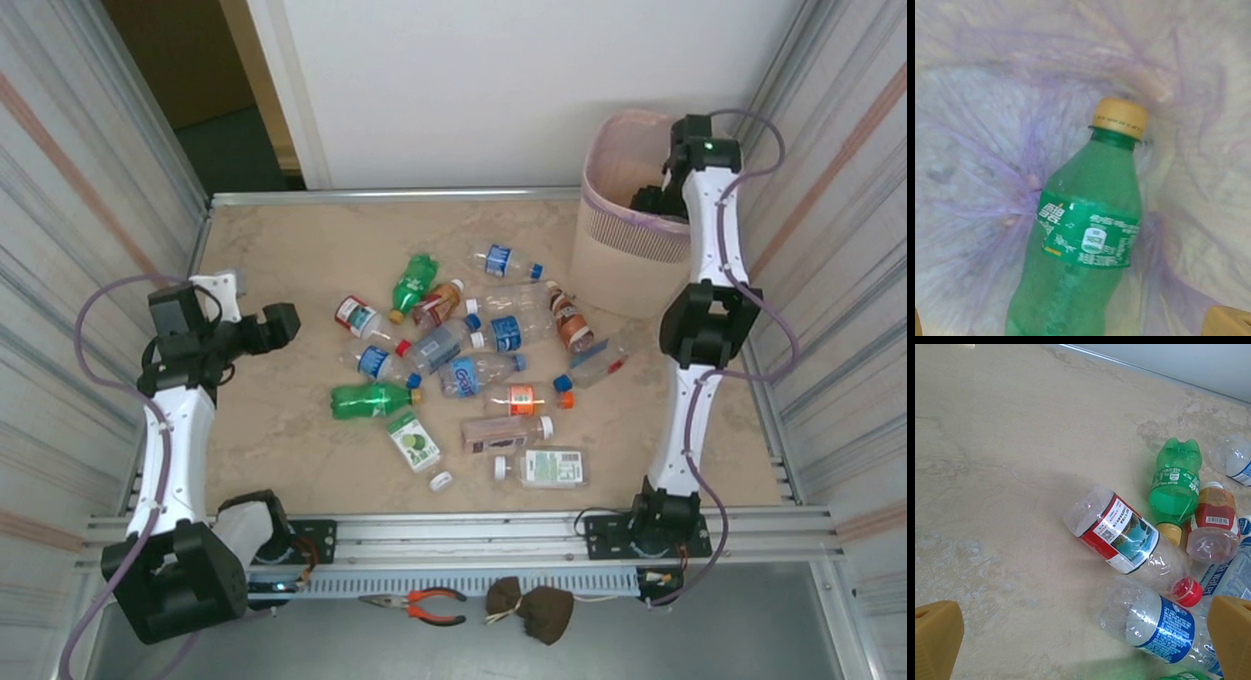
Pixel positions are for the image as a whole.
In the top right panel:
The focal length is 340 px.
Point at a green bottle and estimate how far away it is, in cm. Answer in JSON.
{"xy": [1079, 271], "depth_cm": 16.9}
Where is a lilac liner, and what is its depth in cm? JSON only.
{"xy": [941, 207], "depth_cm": 23.8}
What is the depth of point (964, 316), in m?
0.253
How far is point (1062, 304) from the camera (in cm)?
17.5
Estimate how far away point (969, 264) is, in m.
0.244
